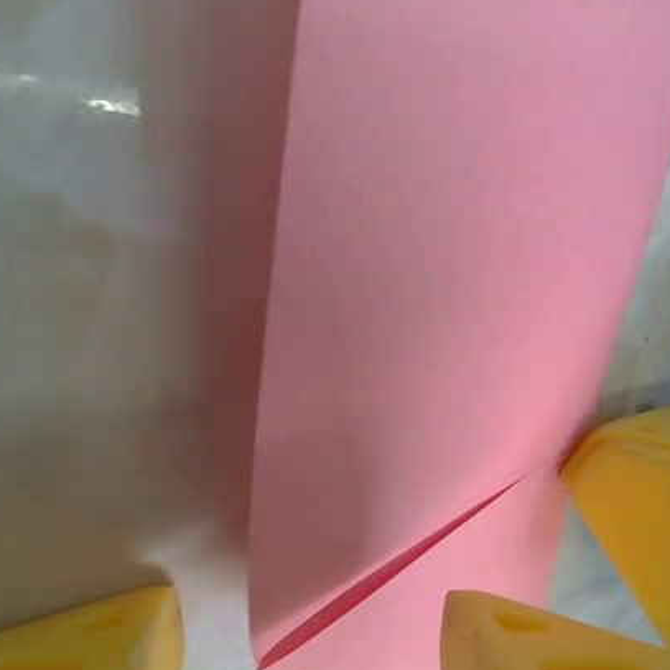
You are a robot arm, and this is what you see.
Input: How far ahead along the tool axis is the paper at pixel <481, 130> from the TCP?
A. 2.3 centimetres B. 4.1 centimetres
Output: A
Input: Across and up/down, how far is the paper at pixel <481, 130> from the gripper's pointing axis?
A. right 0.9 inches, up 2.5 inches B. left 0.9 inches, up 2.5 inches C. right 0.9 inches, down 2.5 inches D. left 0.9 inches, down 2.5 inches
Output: A
